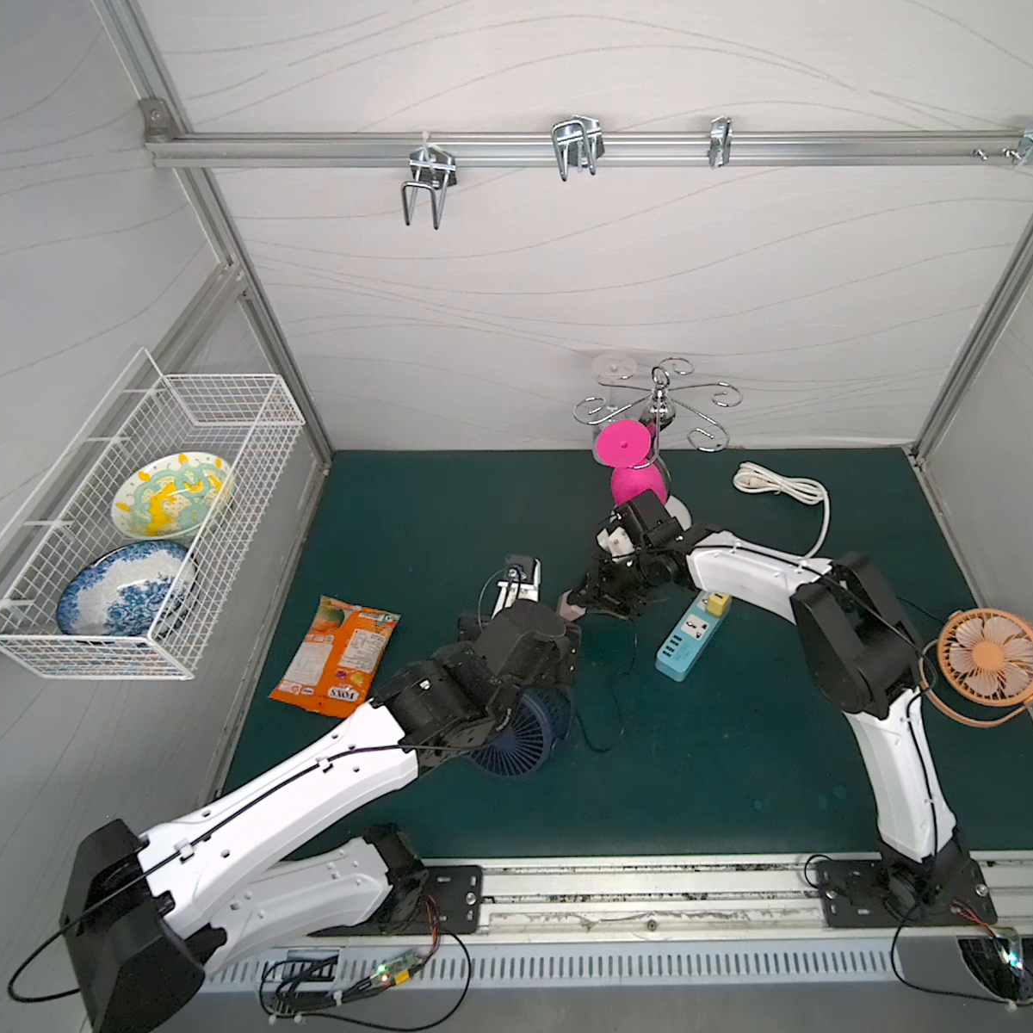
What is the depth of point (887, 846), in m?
0.67
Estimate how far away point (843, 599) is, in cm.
62.7
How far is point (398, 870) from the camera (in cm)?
63.9
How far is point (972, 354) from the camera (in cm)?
108.1
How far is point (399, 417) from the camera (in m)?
1.22
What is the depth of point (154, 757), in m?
0.79
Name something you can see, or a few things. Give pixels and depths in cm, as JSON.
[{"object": "yellow patterned bowl", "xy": [170, 497], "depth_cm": 71.6}, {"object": "aluminium base rail", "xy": [526, 897], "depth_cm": 76.4}, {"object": "blue patterned bowl", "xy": [130, 589], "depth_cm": 64.2}, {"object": "orange snack packet", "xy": [341, 651], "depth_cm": 93.5}]
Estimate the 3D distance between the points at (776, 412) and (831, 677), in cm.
72.5
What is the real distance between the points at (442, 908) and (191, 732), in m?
0.42
